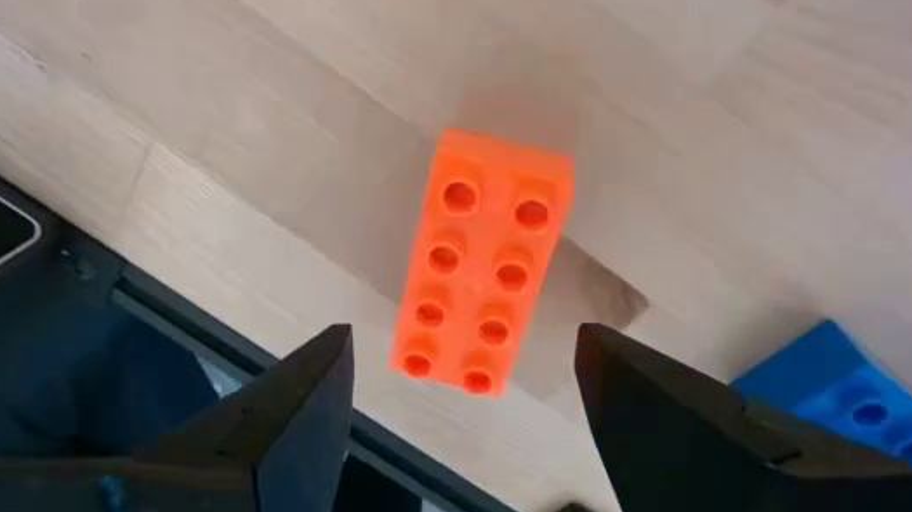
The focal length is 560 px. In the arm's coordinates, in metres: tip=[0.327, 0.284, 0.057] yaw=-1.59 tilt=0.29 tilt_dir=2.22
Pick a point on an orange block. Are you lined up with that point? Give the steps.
Orange block: pixel (480, 261)
Going straight down, the gripper lands at: (485, 256)
Offset right in the image ≈ -0.002 m
Offset up in the image ≈ -0.002 m
Image right, in the arm's axes = (cos(yaw), sin(yaw)) = (cos(-1.59), sin(-1.59)) = (-0.019, -1.000)
Image up, in the arm's axes = (-sin(yaw), cos(yaw)) = (1.000, -0.019)
Move = offset right × image right + offset up × image up = -0.002 × (-0.019, -1.000) + (-0.002) × (1.000, -0.019) = (-0.002, 0.002) m
Target = tip + move = (0.327, 0.284) + (-0.002, 0.002) = (0.325, 0.286) m
Distance to move = √((-0.002)² + 0.002²) = 0.003 m
Lined up (within 0.02 m)? 0.003 < 0.02, so yes
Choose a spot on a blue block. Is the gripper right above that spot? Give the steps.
Blue block: pixel (859, 403)
Going straight down, the gripper lands at: (485, 256)
Offset right in the image ≈ 0.093 m
Offset up in the image ≈ -0.030 m
Image right, in the arm's axes = (cos(yaw), sin(yaw)) = (cos(-1.59), sin(-1.59)) = (-0.019, -1.000)
Image up, in the arm's axes = (-sin(yaw), cos(yaw)) = (1.000, -0.019)
Move = offset right × image right + offset up × image up = 0.093 × (-0.019, -1.000) + (-0.030) × (1.000, -0.019) = (-0.032, -0.092) m
Target = tip + move = (0.327, 0.284) + (-0.032, -0.092) = (0.295, 0.192) m
Distance to move = √((-0.032)² + (-0.092)²) = 0.097 m
Lined up (within 0.02 m)? 0.097 ≥ 0.02, so no
